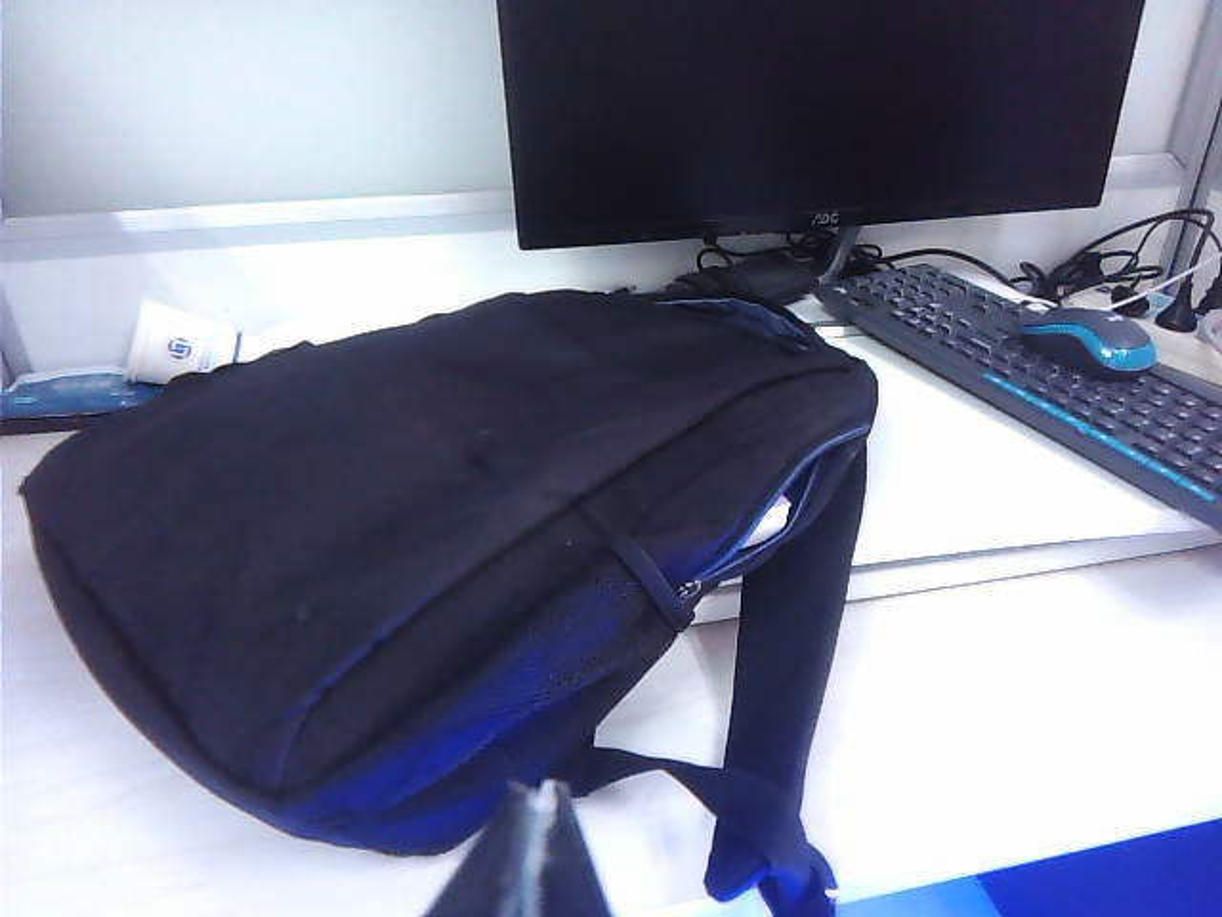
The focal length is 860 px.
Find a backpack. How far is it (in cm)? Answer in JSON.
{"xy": [422, 518], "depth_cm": 39.2}
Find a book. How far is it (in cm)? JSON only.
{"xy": [768, 522], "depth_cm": 44.9}
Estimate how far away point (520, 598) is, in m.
0.373
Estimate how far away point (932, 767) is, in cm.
43.5
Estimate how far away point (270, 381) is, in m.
0.485
